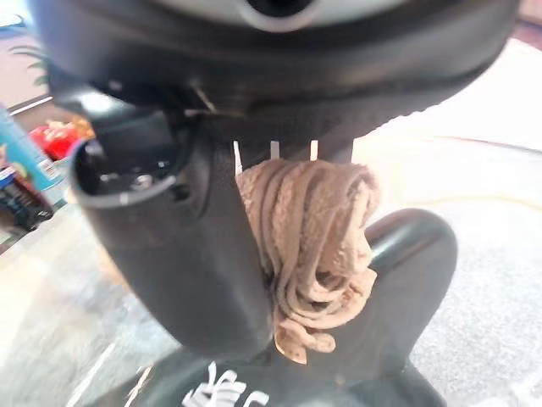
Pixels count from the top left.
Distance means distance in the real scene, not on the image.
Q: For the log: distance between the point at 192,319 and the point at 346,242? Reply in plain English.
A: The Euclidean distance from the point at 192,319 to the point at 346,242 measures 5.0cm.
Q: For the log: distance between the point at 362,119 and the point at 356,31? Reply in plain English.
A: The Euclidean distance from the point at 362,119 to the point at 356,31 measures 2.2cm.
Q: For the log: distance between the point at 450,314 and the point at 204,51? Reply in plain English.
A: The Euclidean distance from the point at 450,314 to the point at 204,51 measures 56.2cm.
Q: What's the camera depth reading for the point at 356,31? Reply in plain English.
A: From the viewpoint of this photo, the point at 356,31 is 4.5cm away.
